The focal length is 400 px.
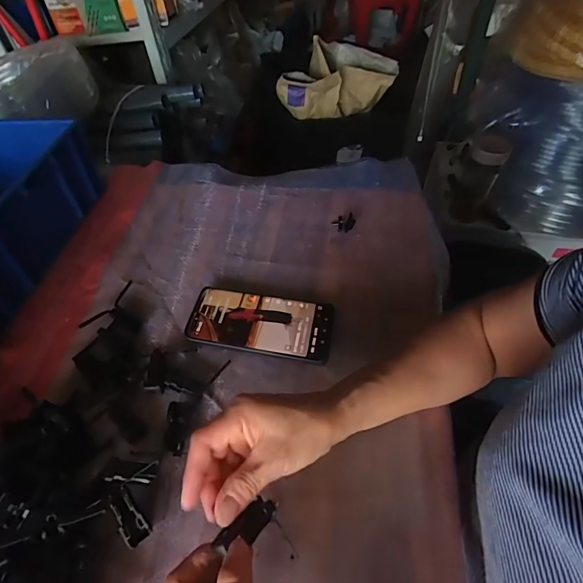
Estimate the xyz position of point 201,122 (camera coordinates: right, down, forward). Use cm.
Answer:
(-26.1, -48.9, 112.0)

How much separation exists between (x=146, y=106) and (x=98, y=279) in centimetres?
46.5

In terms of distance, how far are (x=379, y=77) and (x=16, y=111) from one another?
3.118 feet

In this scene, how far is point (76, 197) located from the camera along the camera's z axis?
1.953 feet

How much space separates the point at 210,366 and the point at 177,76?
92.6cm

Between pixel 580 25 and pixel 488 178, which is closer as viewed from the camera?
pixel 580 25

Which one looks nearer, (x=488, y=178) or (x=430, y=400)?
(x=430, y=400)

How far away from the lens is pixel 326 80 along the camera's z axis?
1097mm

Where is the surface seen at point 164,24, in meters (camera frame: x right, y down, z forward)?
(-0.301, -0.633, 0.897)

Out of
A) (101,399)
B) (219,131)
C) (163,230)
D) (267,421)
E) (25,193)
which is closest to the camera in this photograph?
(267,421)

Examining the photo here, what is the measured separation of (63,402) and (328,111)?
1092mm

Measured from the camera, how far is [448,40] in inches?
39.72

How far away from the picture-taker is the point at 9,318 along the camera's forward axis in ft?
1.61

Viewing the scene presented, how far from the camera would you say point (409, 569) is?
1.089 feet

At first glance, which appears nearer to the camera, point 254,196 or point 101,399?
point 101,399

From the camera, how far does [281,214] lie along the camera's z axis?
1.991 ft

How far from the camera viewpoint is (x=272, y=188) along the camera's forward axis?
0.65m

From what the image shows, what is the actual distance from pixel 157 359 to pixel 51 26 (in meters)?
1.05

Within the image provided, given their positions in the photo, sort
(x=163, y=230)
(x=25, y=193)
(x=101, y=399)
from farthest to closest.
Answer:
1. (x=163, y=230)
2. (x=25, y=193)
3. (x=101, y=399)

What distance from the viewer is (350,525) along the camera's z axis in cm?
34.9

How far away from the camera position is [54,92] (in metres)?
0.76

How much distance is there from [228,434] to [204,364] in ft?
0.53

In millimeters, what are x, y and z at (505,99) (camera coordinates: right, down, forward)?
(418, -381, 807)
